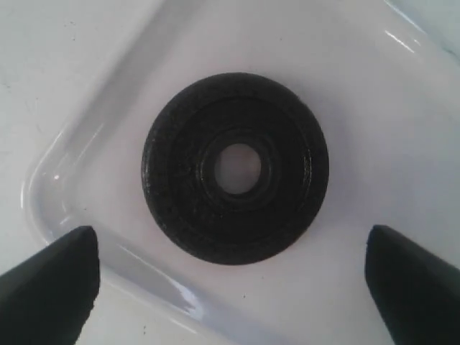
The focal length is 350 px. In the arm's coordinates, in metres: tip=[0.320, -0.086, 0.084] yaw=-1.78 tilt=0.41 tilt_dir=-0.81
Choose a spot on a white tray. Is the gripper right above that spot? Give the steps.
White tray: pixel (57, 194)
Spot straight below the gripper: (205, 219)
Error right in the picture: about -0.068 m
Error up in the picture: about 0.012 m
Picture right, in the arm's axes = (cos(yaw), sin(yaw)) = (cos(-1.78), sin(-1.78)) = (-0.208, -0.978)
Picture up, in the arm's axes = (-sin(yaw), cos(yaw)) = (0.978, -0.208)
Move = error right * picture right + error up * picture up = -0.068 * (-0.208, -0.978) + 0.012 * (0.978, -0.208) = (0.026, 0.064) m
Target = tip + move = (0.320, -0.086) + (0.026, 0.064) = (0.346, -0.022) m
Distance to move = sqrt(0.026^2 + 0.064^2) = 0.069 m
Lined up (within 0.02 m)? 0.069 >= 0.02, so no
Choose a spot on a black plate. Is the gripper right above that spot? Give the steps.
Black plate: pixel (236, 167)
Spot straight below the gripper: (205, 219)
Error right in the picture: about 0.017 m
Error up in the picture: about 0.024 m
Picture right, in the arm's axes = (cos(yaw), sin(yaw)) = (cos(-1.78), sin(-1.78)) = (-0.208, -0.978)
Picture up, in the arm's axes = (-sin(yaw), cos(yaw)) = (0.978, -0.208)
Move = error right * picture right + error up * picture up = 0.017 * (-0.208, -0.978) + 0.024 * (0.978, -0.208) = (0.020, -0.022) m
Target = tip + move = (0.320, -0.086) + (0.020, -0.022) = (0.340, -0.108) m
Distance to move = sqrt(0.020^2 + (-0.022)^2) = 0.030 m
Lined up (within 0.02 m)? 0.030 >= 0.02, so no
